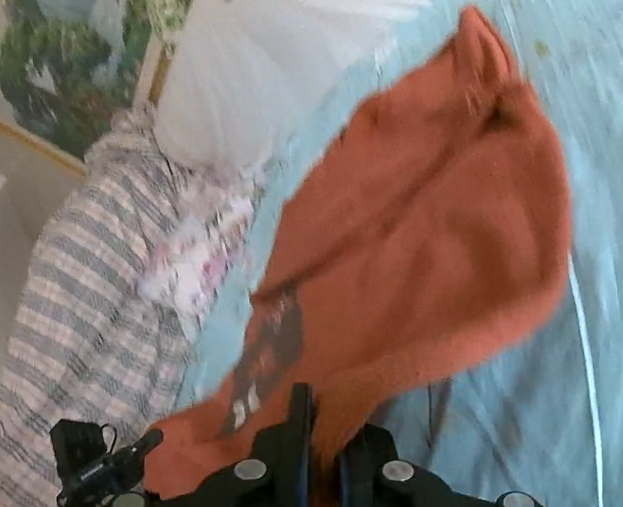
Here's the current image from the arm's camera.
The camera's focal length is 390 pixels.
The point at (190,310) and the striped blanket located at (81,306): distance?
I get 265 millimetres.
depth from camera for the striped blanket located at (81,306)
Roughly 789 millimetres from the viewpoint.
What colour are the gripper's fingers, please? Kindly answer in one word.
Black
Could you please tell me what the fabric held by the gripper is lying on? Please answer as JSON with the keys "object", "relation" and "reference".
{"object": "orange fabric", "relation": "on", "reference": "light blue sheet"}
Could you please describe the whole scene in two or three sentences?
A black gripper is holding a piece of knitted or fleecy fabric, possibly a garment, that is spread out over a bed-like surface. Beside it are a striped cloth, a floral cloth and a white, pillow-like item. A framed picture of greenery is visible in the upper left corner.
